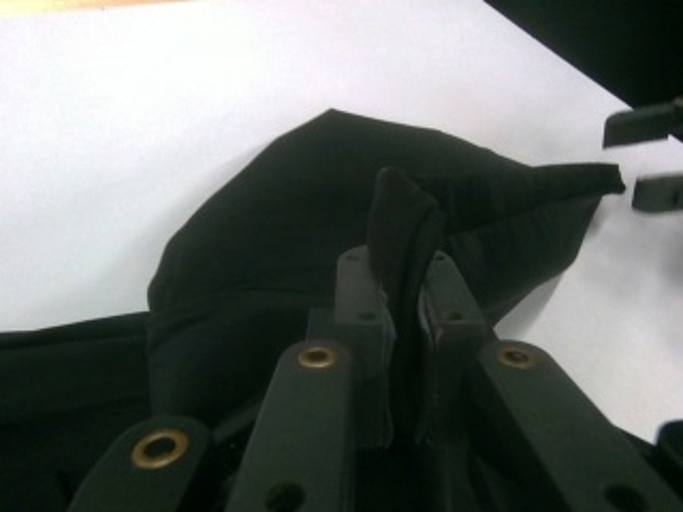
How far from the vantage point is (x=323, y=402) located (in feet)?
0.204

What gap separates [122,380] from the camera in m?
0.168

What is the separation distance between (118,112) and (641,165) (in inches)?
16.11

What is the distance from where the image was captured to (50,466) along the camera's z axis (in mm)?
147

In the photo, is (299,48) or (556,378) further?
(299,48)

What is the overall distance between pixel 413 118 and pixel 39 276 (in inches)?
9.93

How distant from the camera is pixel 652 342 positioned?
0.883ft

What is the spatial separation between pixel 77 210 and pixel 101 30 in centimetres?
14.6

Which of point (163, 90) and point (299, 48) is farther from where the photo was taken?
point (299, 48)

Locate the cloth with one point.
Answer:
(404, 229)

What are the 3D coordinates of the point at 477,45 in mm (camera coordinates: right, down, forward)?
(131, -202, 443)

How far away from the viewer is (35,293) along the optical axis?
17.9 cm

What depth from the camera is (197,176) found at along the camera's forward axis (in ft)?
0.784

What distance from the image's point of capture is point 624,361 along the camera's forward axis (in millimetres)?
253

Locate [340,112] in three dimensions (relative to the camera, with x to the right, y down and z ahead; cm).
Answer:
(-0.1, -9.4, 30.3)

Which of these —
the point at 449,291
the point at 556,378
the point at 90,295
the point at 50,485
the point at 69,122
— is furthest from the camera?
the point at 69,122

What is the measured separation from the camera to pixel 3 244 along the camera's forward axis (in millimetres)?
186

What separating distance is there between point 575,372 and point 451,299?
18.9 cm
